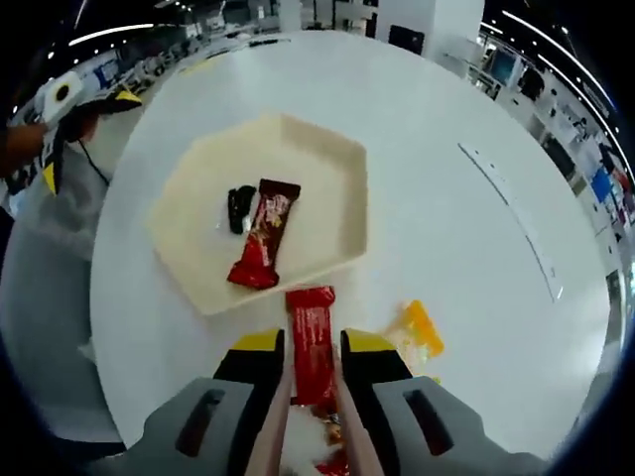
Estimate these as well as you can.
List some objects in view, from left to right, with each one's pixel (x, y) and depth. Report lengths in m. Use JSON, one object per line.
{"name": "black wrapped candy", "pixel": [239, 200], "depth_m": 0.182}
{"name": "cream octagonal tray", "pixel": [325, 231], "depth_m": 0.174}

